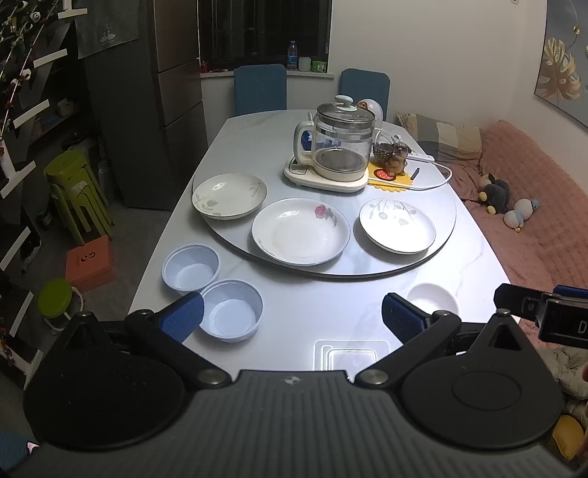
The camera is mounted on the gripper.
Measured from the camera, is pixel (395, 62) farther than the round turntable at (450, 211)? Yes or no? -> yes
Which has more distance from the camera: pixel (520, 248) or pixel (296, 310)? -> pixel (520, 248)
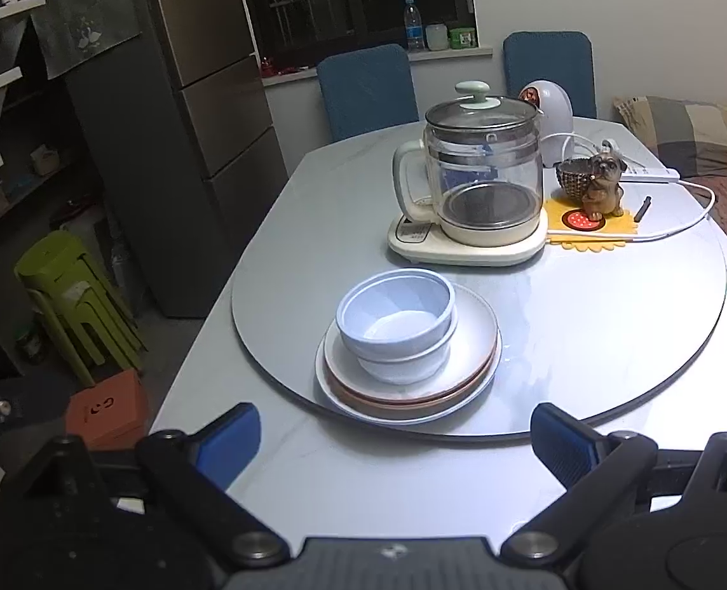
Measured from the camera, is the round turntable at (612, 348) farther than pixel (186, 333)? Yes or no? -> no
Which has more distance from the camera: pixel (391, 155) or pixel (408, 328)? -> pixel (391, 155)
